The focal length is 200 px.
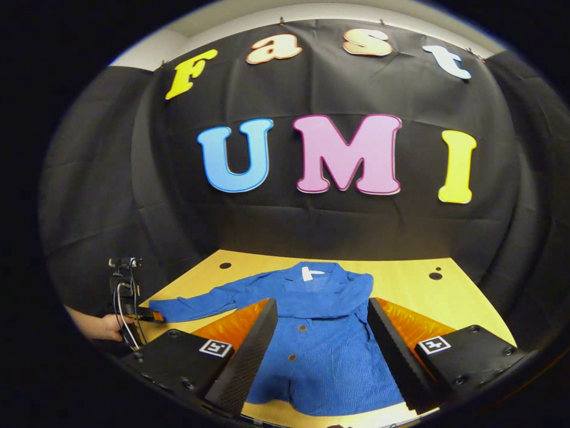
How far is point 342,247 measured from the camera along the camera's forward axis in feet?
2.334

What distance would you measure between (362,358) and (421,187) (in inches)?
24.02

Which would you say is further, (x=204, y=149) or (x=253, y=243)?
(x=253, y=243)

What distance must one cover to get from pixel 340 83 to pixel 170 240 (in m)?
1.040

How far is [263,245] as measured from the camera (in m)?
0.820

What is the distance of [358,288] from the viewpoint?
19.97 inches

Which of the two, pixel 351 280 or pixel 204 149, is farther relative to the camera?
pixel 204 149

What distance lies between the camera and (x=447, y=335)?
49mm

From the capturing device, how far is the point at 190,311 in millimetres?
446

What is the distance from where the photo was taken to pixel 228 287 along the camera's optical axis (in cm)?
58.6

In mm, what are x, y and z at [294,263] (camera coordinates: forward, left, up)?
(749, -36, -228)

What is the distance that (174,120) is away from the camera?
65.9cm

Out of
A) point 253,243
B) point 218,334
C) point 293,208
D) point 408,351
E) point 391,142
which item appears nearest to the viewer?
point 408,351

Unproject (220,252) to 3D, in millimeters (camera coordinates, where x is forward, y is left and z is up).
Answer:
(898, 328, -215)

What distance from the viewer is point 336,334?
0.349 meters

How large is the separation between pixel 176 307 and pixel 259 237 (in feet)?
1.568

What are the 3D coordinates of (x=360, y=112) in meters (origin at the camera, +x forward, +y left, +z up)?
(0.497, -0.228, 0.380)

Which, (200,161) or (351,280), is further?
(200,161)

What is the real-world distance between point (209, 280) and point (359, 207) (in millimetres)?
632

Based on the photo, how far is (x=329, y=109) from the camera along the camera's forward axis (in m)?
0.524

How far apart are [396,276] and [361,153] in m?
0.502

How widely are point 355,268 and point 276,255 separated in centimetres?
34.9

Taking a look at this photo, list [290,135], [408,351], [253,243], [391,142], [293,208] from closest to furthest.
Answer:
1. [408,351]
2. [391,142]
3. [290,135]
4. [293,208]
5. [253,243]
